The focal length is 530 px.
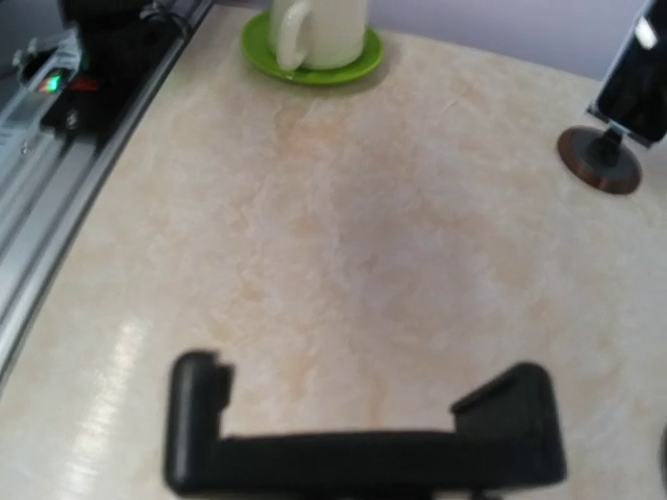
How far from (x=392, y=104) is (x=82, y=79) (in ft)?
0.981

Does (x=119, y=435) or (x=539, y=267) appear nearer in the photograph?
(x=119, y=435)

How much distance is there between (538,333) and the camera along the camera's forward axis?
1.222ft

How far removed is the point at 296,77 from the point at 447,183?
0.177 m

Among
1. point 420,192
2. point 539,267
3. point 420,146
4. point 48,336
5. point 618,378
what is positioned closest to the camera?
point 48,336

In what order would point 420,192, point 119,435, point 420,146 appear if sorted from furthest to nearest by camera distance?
point 420,146
point 420,192
point 119,435

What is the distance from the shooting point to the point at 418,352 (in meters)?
0.353

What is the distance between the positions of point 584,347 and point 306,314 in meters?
0.207

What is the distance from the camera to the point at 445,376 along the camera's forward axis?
34.4 cm

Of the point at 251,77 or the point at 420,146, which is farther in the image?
the point at 251,77

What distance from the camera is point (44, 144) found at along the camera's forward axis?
16.70 inches

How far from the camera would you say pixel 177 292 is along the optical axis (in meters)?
0.359

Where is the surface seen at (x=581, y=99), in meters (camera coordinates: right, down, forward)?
(0.292, -0.175, 0.569)

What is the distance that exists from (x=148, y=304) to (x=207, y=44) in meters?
0.322

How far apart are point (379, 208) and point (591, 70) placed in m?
0.422

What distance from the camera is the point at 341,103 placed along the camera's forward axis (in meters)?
0.504

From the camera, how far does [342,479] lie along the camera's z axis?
0.077 meters

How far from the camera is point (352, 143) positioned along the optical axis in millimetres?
470

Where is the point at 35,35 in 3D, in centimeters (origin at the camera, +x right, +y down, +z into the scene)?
(-32.4, -23.8, 52.1)

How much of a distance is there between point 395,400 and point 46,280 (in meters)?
0.254

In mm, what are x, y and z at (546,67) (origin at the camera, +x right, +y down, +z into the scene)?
(266, -223, 601)

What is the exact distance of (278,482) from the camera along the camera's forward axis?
0.077m
